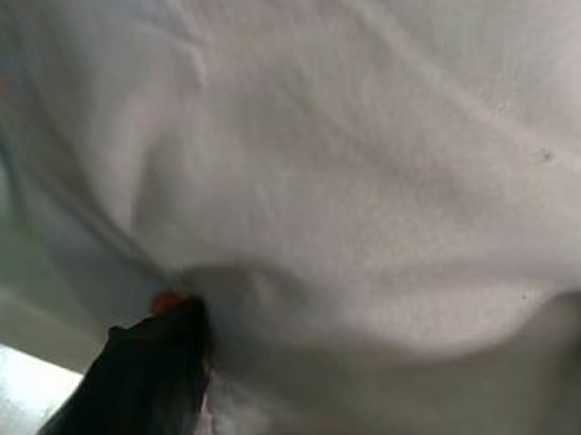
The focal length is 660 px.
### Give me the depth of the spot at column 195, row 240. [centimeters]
9.3 centimeters

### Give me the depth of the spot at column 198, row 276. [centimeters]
9.7 centimeters

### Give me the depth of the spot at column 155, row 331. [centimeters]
8.7 centimeters

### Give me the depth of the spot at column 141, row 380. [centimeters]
8.2 centimeters

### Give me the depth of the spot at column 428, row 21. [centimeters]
7.5 centimeters

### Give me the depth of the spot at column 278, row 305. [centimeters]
9.2 centimeters

